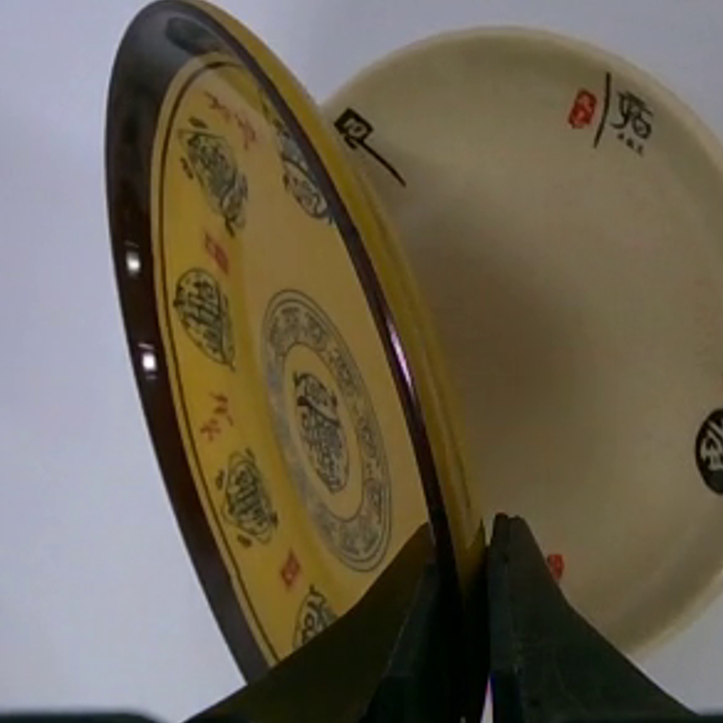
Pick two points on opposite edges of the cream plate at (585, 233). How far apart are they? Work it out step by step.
Real span ≈ 13.2 cm
Edges: (493, 30), (712, 595)
Span in pixels = sqrt((712 - 493)^2 + (595 - 30)^2) = 606 px
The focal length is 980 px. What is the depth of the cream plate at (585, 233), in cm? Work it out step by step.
Distance = focal length * real span / span in pixels = 980 * 13.2 / 606 = 21.3 cm
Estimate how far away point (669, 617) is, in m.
0.212
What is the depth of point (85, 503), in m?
0.343
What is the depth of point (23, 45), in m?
0.332
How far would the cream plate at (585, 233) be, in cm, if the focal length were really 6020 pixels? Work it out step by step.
Distance = focal length * real span / span in pixels = 6020 * 13.2 / 606 = 131.1 cm
